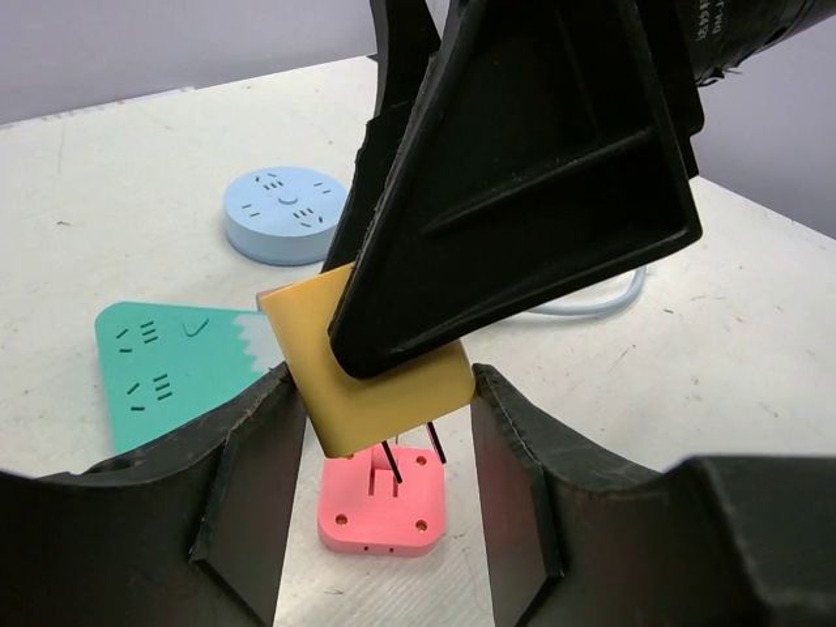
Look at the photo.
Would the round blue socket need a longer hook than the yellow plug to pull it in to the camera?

yes

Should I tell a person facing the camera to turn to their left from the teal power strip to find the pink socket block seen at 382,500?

yes

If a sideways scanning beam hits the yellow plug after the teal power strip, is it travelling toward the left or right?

right

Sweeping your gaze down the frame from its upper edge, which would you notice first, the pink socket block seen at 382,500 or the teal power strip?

the teal power strip

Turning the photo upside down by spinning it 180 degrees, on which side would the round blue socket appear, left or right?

right

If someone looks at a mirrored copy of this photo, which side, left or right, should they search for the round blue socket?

right

